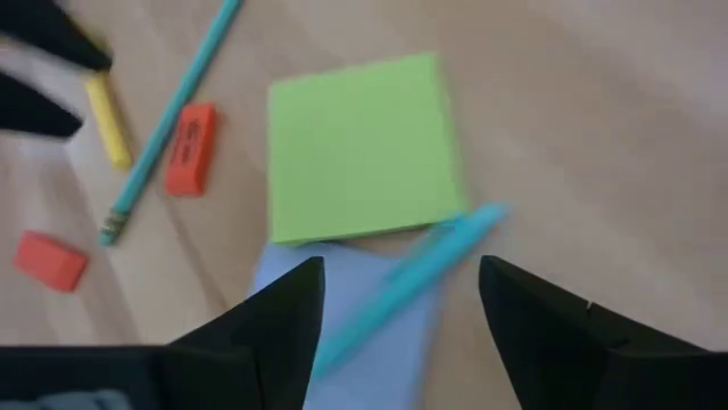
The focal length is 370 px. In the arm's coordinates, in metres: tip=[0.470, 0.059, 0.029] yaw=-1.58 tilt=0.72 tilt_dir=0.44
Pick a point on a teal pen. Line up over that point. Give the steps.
Teal pen: at (423, 269)
Going straight down, the gripper lands at: (422, 278)
Gap right in the picture ~ 0.000 m
Gap up in the picture ~ 0.003 m
Picture right, in the arm's axes = (cos(yaw), sin(yaw)) = (cos(-1.58), sin(-1.58)) = (-0.009, -1.000)
Picture up, in the arm's axes = (-sin(yaw), cos(yaw)) = (1.000, -0.009)
Move = gap right * picture right + gap up * picture up = 0.000 * (-0.009, -1.000) + 0.003 * (1.000, -0.009) = (0.003, 0.000) m
Goal = tip + move = (0.470, 0.059) + (0.003, 0.000) = (0.473, 0.059) m
Distance to move = sqrt(0.003**2 + 0.000**2) = 0.003 m
Lined up before the move (within 0.02 m)? 0.003 < 0.02, so yes
